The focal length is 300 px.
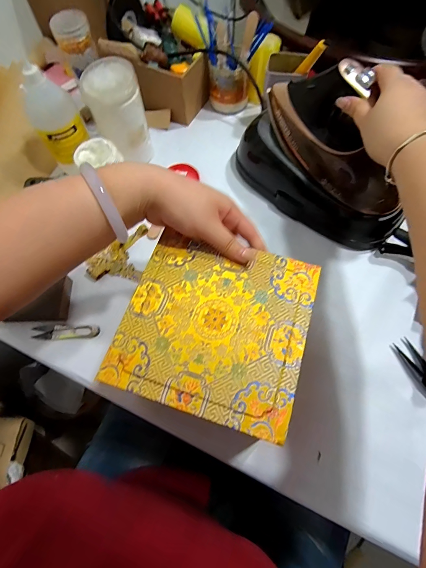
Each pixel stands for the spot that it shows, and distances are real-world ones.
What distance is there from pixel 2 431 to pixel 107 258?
1.733ft

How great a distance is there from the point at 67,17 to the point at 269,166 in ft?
1.257

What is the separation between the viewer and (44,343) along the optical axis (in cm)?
44.8

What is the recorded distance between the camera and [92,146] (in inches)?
19.11

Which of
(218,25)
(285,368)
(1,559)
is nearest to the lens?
(1,559)

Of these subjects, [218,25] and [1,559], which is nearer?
[1,559]

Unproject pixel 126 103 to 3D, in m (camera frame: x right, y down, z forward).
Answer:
(-0.136, -0.282, 0.473)

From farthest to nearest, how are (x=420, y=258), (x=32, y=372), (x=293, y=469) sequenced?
(x=32, y=372), (x=293, y=469), (x=420, y=258)

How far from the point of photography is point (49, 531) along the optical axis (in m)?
0.197

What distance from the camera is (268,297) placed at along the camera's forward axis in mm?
312

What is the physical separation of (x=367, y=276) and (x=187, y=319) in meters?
0.314

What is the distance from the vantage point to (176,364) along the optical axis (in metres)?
0.288

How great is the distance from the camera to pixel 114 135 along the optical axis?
1.634 ft

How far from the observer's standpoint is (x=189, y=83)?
55.6 centimetres

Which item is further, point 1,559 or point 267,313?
point 267,313

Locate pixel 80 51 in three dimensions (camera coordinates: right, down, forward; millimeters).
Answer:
(-211, -369, 482)

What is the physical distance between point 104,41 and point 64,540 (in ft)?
2.337

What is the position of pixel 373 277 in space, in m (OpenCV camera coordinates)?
(0.246, -0.010, 0.463)

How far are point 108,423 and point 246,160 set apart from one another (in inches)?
21.19

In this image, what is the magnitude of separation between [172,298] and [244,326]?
79 millimetres

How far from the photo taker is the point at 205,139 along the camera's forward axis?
2.095 feet

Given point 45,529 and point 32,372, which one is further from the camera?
point 32,372

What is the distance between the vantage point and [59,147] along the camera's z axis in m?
0.511
